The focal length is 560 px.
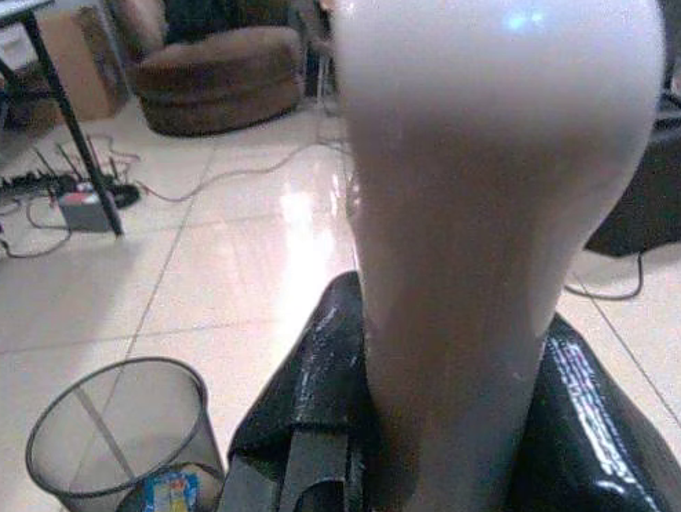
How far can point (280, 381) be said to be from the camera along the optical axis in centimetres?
6.7

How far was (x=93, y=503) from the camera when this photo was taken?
727 mm

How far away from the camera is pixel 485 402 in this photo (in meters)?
0.06

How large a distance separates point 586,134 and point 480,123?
0.01 metres

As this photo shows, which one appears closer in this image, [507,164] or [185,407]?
[507,164]

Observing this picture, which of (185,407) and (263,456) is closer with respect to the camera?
(263,456)

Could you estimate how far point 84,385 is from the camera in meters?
0.84

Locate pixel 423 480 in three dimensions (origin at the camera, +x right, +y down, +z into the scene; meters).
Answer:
(0.010, 0.027, 0.066)

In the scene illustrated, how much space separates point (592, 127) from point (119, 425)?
95.1 cm

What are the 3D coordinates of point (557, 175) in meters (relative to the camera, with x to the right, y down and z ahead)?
(0.024, -0.009, 0.061)

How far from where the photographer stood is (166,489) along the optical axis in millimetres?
761

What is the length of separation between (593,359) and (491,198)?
24mm

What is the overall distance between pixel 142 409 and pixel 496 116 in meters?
0.93

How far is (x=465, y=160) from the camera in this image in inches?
2.34

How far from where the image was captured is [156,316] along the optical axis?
4.486ft

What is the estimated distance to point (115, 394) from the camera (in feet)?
2.83

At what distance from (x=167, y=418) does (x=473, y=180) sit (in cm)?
92.2

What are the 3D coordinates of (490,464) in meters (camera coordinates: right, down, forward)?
(0.017, 0.024, 0.064)

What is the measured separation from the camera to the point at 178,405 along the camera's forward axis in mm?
875

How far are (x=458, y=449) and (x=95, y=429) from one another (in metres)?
0.92
